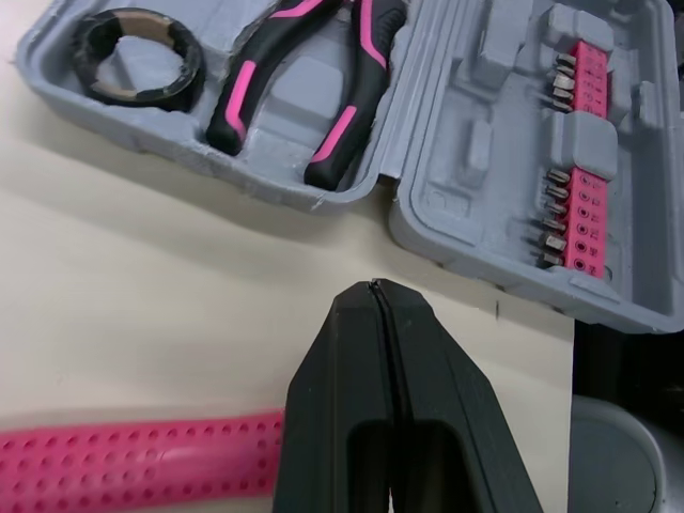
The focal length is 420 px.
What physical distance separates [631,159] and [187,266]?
0.659ft

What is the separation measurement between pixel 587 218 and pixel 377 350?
135 mm

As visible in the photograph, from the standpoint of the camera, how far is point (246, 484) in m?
0.115

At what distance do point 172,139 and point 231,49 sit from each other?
52 mm

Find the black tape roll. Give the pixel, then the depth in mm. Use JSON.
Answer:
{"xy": [91, 55], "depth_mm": 145}

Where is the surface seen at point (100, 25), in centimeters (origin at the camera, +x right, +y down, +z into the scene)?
(-8.4, -8.1, 14.6)

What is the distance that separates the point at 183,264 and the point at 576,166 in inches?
6.21

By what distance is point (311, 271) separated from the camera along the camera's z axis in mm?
152

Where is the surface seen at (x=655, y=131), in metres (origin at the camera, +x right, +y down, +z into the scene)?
(0.146, -0.058, 0.191)

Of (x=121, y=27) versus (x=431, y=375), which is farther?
(x=121, y=27)

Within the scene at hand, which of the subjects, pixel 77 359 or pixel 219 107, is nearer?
pixel 77 359

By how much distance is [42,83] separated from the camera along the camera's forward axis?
0.433 feet

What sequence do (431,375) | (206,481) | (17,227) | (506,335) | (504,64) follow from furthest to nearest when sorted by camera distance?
(504,64) → (506,335) → (17,227) → (206,481) → (431,375)

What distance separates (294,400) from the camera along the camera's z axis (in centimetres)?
6.4

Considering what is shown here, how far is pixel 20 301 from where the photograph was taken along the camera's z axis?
0.128 metres

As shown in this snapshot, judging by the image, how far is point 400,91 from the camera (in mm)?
168

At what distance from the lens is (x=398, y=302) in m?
0.079

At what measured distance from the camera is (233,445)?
0.380 ft
